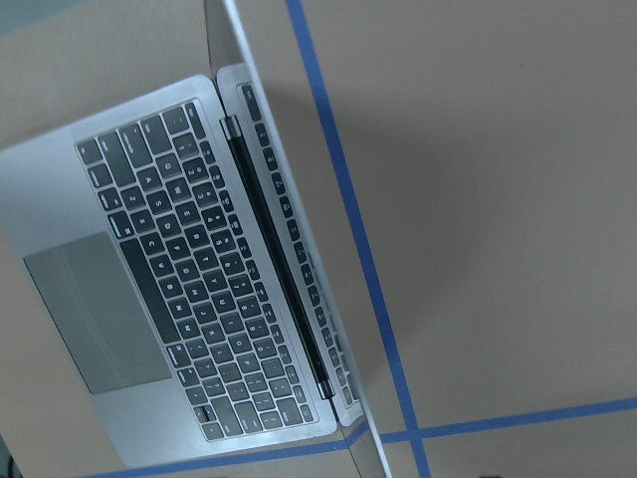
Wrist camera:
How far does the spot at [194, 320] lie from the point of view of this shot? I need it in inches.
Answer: 15.1 inches.
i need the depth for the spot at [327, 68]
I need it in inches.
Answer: 12.6 inches.
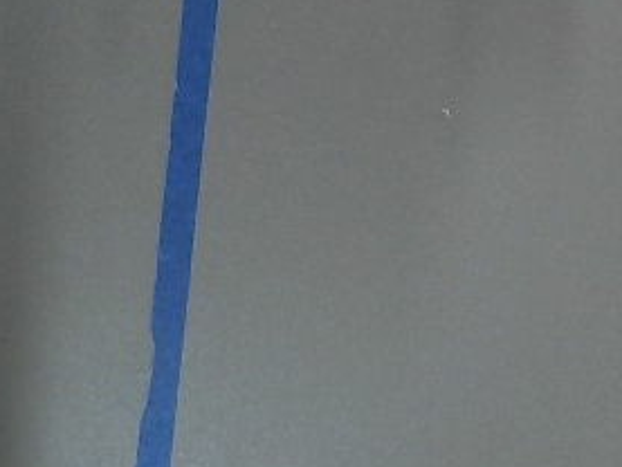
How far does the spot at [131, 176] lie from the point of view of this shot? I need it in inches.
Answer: 11.7 inches.
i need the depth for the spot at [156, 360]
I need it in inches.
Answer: 12.1 inches.
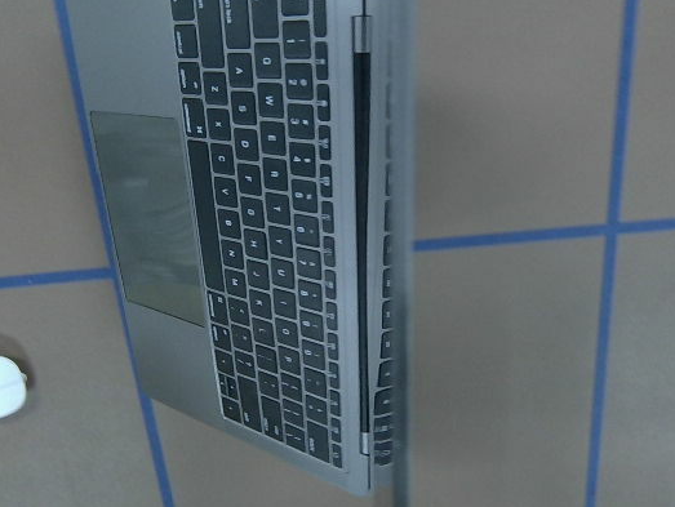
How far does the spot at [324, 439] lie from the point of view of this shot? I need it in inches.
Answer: 13.6 inches.
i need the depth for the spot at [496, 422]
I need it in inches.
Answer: 21.6 inches.
